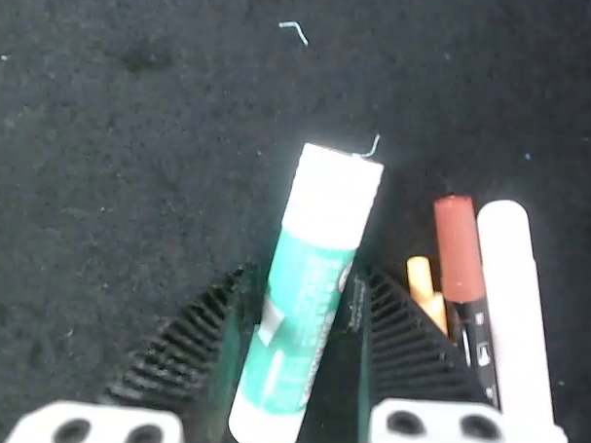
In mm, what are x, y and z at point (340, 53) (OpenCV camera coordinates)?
(13, -47, 124)

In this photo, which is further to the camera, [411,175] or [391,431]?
[411,175]

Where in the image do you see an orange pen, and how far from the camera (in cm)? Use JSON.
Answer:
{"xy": [422, 286], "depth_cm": 11.9}

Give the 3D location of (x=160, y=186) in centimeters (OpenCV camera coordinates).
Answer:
(-4.2, -1.1, 13.9)

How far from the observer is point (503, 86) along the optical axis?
0.379 feet

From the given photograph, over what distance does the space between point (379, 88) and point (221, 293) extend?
0.233ft

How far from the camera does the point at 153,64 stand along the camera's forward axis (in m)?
0.13

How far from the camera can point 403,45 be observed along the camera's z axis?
0.12 meters

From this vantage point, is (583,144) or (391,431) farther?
(583,144)

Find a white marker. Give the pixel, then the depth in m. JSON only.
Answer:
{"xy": [508, 280], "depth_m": 0.108}

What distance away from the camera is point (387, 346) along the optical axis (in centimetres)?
9.3

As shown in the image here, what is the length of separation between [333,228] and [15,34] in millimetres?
115

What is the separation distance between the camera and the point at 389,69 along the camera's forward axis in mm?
121

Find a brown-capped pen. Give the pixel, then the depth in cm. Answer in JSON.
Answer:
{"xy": [460, 248], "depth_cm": 11.0}

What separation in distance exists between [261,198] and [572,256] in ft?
0.30

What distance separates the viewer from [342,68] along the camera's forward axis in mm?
124

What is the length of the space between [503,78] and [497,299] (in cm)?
5.8

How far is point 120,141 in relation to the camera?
0.14 metres

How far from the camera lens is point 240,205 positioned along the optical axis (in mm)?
136
